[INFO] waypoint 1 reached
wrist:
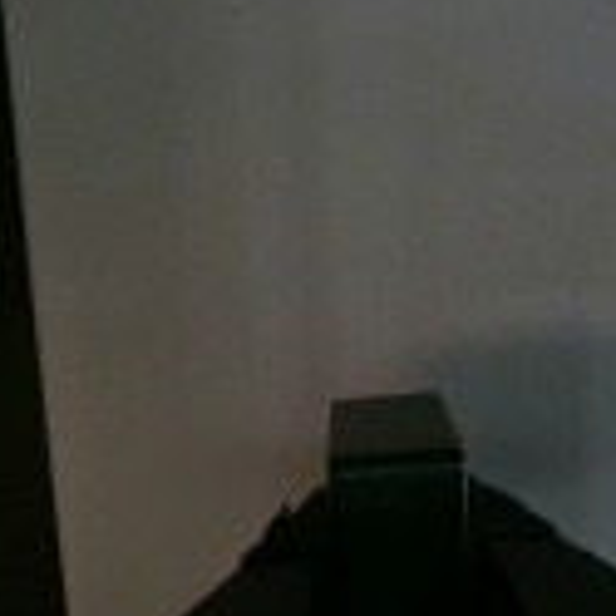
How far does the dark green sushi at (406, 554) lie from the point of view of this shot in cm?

approximately 10 cm

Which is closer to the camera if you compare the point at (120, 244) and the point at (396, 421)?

the point at (396, 421)

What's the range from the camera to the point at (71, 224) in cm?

approximately 17 cm

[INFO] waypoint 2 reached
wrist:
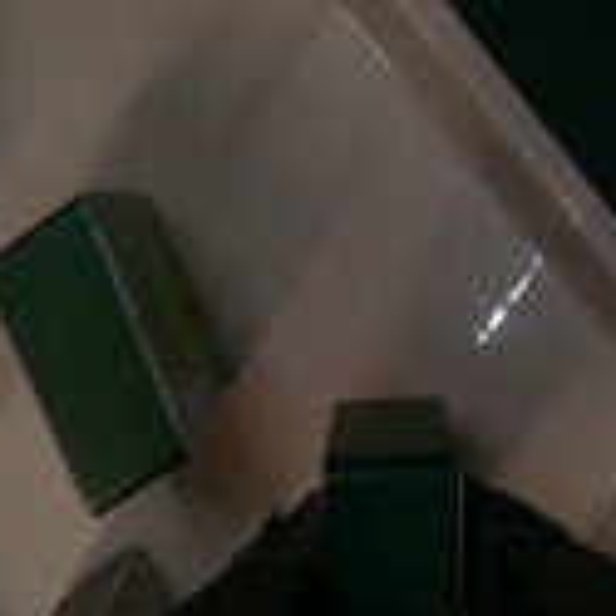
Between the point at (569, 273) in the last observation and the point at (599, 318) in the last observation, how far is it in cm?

approximately 1 cm

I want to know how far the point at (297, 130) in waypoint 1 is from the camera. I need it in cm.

approximately 16 cm

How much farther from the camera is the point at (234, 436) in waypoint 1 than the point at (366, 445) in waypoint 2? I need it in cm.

6 cm

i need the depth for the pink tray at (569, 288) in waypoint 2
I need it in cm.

approximately 16 cm

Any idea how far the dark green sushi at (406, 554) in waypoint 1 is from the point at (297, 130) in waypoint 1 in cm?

approximately 8 cm

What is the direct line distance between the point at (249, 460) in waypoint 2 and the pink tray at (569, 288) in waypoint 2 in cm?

approximately 7 cm

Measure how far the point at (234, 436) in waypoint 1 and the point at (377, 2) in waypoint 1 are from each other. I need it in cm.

approximately 7 cm

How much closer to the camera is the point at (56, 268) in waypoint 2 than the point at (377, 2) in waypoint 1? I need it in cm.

3 cm

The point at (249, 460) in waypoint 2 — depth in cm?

approximately 17 cm

